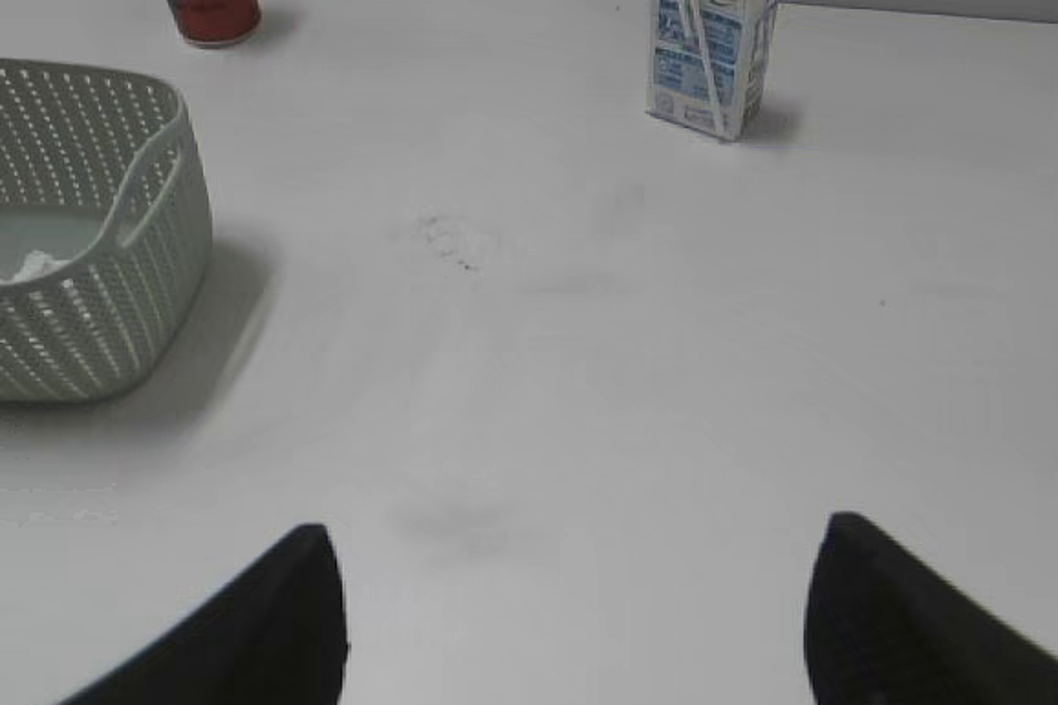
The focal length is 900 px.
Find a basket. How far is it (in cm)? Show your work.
Pixel: (103, 141)
Endpoints: (105, 70), (105, 396)
Size in pixels = 396 - 70 = 326 px
Real size ≈ 16.1 cm
Distance = focal length * real size / size in pixels = 900 * 16.1 / 326 = 44.4 cm
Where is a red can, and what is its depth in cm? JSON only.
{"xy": [202, 26], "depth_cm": 59.7}
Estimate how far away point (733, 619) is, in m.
0.341
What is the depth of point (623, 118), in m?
0.542
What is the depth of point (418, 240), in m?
0.480
